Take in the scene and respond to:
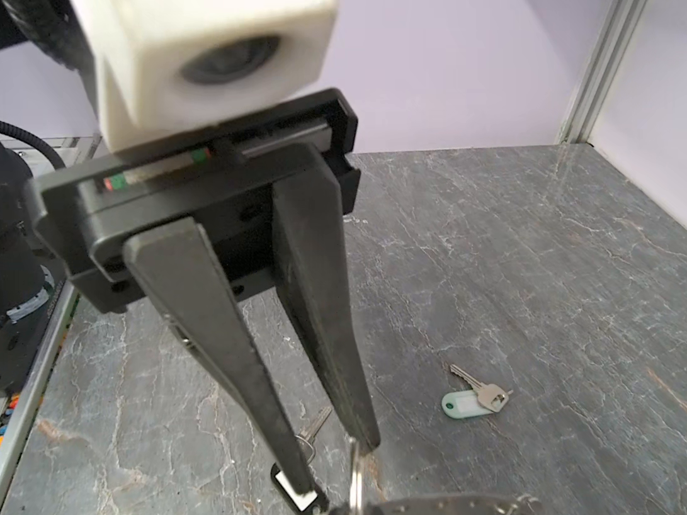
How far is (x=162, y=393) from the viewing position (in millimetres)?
338

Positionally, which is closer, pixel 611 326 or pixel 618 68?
pixel 611 326

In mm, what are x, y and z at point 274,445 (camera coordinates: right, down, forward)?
(-19, 50, 116)

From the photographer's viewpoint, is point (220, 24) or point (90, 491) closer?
point (220, 24)

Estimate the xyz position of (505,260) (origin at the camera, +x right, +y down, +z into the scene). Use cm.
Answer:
(18.3, 0.5, 47.5)

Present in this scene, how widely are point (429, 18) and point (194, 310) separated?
2.036 ft

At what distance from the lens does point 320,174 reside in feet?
0.437

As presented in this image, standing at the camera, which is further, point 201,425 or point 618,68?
point 618,68

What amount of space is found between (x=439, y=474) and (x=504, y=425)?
0.069 meters

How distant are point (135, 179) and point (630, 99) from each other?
2.473 feet

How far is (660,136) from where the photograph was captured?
602mm

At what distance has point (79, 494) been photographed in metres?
0.279

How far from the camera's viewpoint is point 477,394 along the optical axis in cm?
34.2

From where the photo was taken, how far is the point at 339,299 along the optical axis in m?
0.128

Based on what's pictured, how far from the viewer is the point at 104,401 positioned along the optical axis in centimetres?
33.1

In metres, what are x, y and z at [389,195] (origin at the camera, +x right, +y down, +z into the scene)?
(0.061, -0.075, 0.566)

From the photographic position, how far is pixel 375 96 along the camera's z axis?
66.5 centimetres

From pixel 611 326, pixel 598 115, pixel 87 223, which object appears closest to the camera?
pixel 87 223

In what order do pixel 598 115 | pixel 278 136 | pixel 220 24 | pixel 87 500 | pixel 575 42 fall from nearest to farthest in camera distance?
pixel 220 24, pixel 278 136, pixel 87 500, pixel 575 42, pixel 598 115

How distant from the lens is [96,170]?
122 millimetres

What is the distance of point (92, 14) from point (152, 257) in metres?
0.064

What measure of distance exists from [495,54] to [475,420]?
1.764 ft

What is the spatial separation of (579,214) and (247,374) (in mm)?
551
